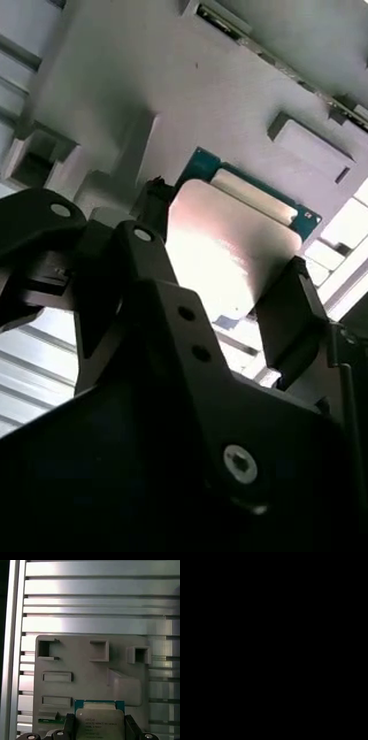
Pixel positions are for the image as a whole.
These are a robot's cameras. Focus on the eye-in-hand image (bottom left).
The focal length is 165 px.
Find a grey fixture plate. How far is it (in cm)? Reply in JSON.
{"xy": [90, 673], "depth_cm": 31.3}
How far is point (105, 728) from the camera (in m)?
0.118
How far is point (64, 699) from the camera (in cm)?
30.4
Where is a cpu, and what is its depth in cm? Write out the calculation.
Location: (98, 720)
Edge pixels: (75, 720), (124, 720)
Span in the image = 124 - 75 = 49 px
Real span ≈ 3.5 cm
Distance from the camera = focal length · real span / span in the image = 165 · 3.5 / 49 = 11.8 cm
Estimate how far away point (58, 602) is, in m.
0.335
